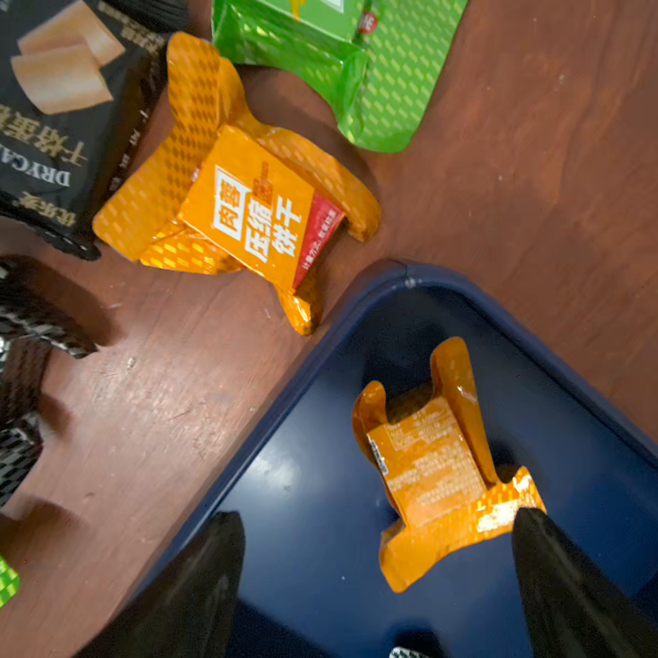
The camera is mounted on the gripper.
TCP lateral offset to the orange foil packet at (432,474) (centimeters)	1.7 to the right
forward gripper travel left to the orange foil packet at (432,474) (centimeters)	3.2
